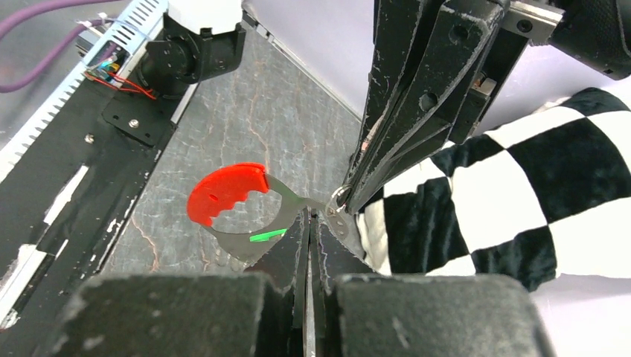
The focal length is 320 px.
(1) What's the additional depth of the spot at pixel (367, 64) compared with the spot at pixel (230, 307)?
[A] 251cm
[B] 133cm
[C] 70cm
Solution: C
(2) What's the depth to the spot at pixel (21, 312)?
[A] 15cm
[B] 57cm
[C] 8cm
[D] 30cm
Solution: D
(3) The spot at pixel (532, 132) closer than 100cm to the lens?
[A] No
[B] Yes
Solution: B
(4) Report the point-to-point distance between the spot at pixel (532, 132) and the spot at pixel (299, 95).
[A] 46cm
[B] 108cm
[C] 166cm
[D] 70cm
Solution: A
(5) Measure the spot at pixel (211, 126) to the spot at pixel (21, 312), straight line.
[A] 14cm
[B] 6cm
[C] 66cm
[D] 30cm
Solution: D
(6) Guess how far the spot at pixel (271, 265) is from the lens.
[A] 8cm
[B] 34cm
[C] 17cm
[D] 70cm
Solution: A
